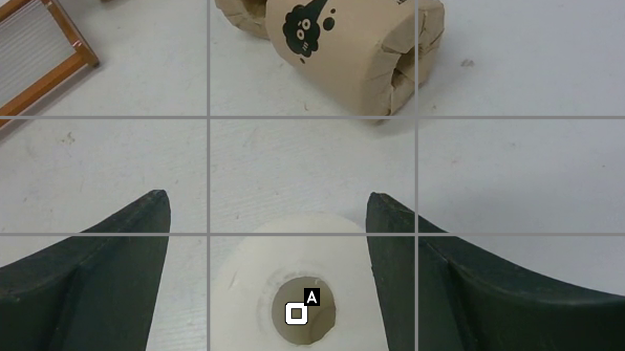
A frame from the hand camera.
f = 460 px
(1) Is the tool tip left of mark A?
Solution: yes
